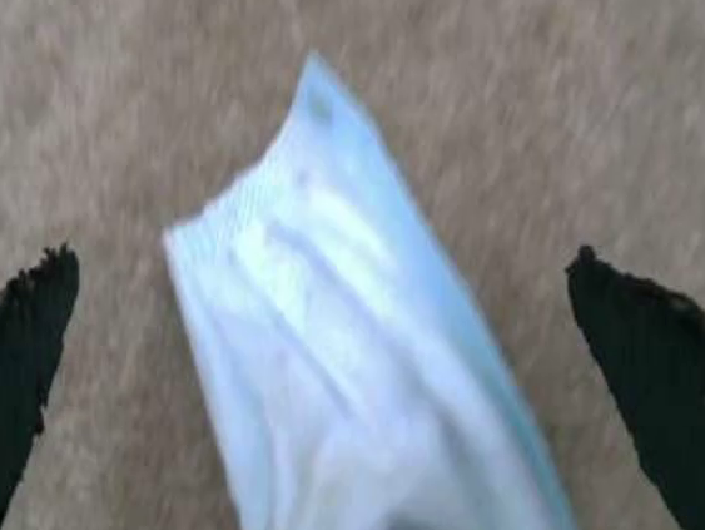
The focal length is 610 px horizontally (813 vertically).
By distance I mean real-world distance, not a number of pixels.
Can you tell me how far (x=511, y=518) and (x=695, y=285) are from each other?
0.06 metres

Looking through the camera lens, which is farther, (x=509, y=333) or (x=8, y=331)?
(x=509, y=333)

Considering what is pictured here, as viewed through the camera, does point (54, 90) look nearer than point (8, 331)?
No

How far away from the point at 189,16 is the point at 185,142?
27mm

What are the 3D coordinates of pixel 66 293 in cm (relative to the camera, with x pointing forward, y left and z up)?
(11.2, 5.5, -0.4)

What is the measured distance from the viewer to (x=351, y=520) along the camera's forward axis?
4.79 inches

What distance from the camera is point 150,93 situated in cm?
15.8

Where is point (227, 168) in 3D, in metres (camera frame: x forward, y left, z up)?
(0.155, 0.033, 0.019)

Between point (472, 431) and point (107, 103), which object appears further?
point (107, 103)

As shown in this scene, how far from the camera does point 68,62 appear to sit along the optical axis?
15.9 cm

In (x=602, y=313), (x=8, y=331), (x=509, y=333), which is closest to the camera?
(x=8, y=331)

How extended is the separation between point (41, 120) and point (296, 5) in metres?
0.07

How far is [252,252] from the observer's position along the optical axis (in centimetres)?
14.3

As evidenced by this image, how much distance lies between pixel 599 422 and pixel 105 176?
128mm

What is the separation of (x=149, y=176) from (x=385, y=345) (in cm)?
7.0

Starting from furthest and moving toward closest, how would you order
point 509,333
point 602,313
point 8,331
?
1. point 509,333
2. point 602,313
3. point 8,331

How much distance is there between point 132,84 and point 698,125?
0.465ft

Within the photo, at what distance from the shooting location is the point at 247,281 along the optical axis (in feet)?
0.46

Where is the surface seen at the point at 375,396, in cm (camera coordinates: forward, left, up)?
(13.0, -0.5, -2.1)

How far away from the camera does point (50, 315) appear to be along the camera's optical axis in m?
0.10

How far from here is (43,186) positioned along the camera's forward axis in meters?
0.15

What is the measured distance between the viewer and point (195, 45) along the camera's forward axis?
160mm

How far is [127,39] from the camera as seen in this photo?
160mm
